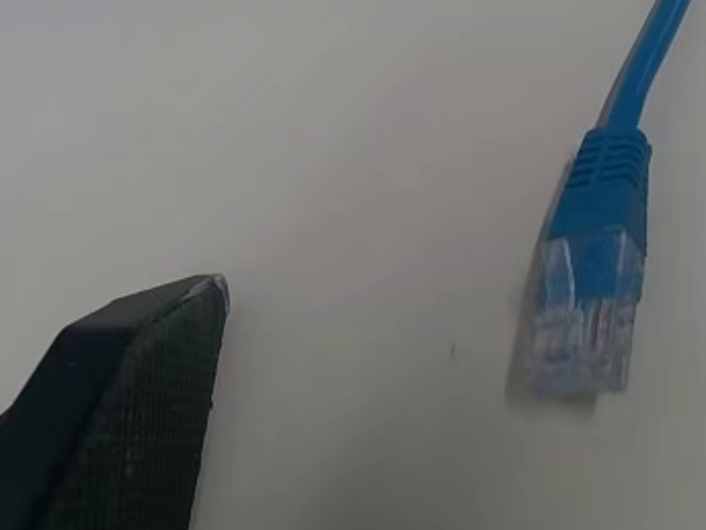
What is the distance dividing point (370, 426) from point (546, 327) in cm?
2.5

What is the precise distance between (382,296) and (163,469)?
39 mm

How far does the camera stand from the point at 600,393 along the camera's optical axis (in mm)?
100

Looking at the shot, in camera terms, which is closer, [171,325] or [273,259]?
[171,325]

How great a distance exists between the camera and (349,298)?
0.110 m

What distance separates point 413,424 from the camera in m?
0.100

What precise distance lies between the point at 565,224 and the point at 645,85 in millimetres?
35

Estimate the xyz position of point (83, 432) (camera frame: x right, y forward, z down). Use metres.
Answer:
(-0.021, 0.067, 0.013)

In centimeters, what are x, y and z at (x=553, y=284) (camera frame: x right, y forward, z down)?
(2.5, 9.8, 0.2)

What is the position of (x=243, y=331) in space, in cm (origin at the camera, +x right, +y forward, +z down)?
(-1.4, 10.8, 0.9)

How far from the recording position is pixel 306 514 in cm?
9.6

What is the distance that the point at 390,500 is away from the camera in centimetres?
9.6

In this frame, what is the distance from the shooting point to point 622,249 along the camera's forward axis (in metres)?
0.094

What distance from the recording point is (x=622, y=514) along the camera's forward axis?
0.304ft

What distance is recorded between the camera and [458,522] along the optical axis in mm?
94

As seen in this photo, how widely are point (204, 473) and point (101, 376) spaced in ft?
0.101

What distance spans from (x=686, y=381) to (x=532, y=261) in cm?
2.6

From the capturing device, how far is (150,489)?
7.9 centimetres

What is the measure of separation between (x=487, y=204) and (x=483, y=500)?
42 mm
